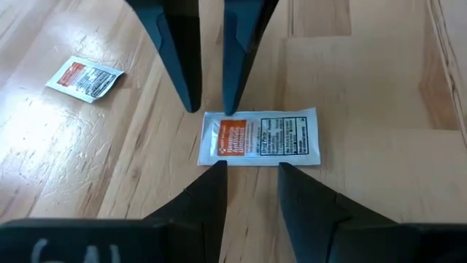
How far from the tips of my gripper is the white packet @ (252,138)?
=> About 27 millimetres
